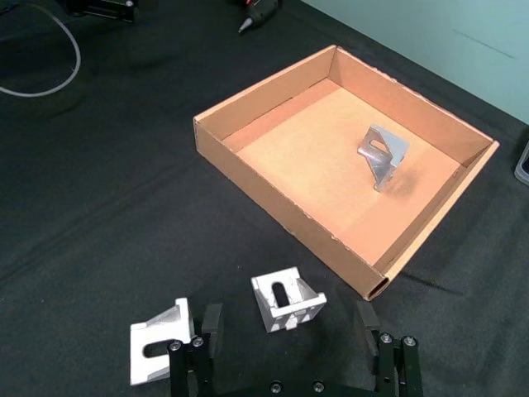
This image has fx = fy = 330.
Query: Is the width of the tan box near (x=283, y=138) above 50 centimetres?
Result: Nope.
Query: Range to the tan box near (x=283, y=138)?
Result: 32.7 centimetres.
